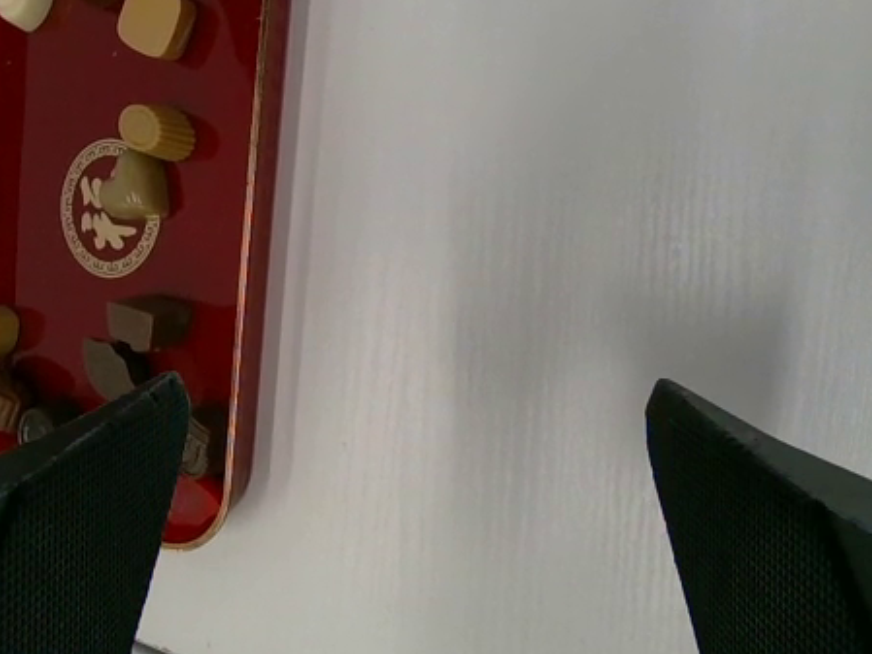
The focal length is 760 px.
(1) Pushing it away from the image centre, which direction does the red tray at (x=33, y=99) go: right or left?
Solution: Left
(2) From which side should air be blown at the red tray at (x=33, y=99) to move it toward the photo's middle, left or right?
Solution: Left
(3) Taking x to grow rightward, would the offset dx = x_centre - x_object for the dark chocolate at (x=150, y=323) be negative or positive?
Solution: Positive
(4) If this photo were printed and then turned round through a half circle, which side would the dark chocolate at (x=150, y=323) be on, right or left?
Solution: Right
